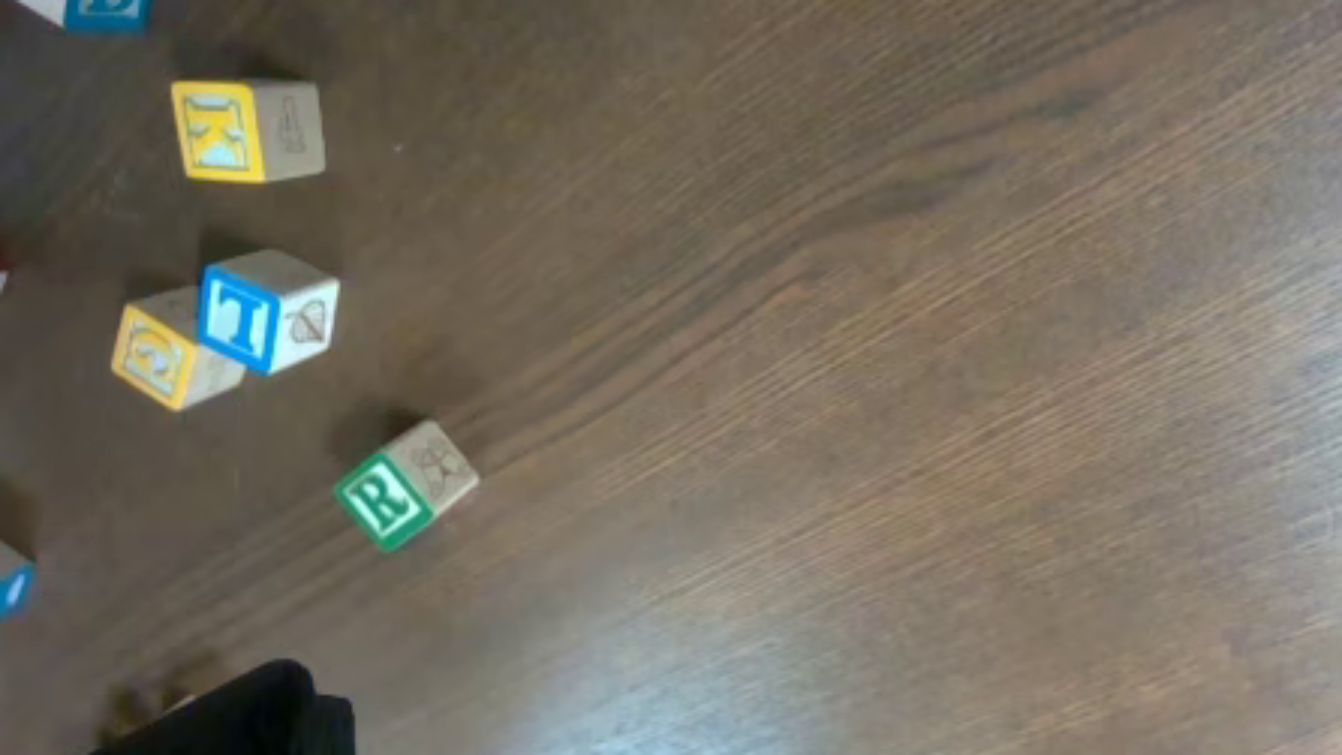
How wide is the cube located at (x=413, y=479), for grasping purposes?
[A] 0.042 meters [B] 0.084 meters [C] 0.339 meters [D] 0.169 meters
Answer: [A] 0.042 meters
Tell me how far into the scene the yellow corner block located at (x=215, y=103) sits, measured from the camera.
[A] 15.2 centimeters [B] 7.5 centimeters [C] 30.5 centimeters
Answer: [C] 30.5 centimeters
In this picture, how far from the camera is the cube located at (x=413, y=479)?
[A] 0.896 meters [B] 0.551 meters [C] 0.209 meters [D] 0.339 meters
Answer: [D] 0.339 meters
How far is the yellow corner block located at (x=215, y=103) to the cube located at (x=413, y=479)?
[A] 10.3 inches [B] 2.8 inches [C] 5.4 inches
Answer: [C] 5.4 inches
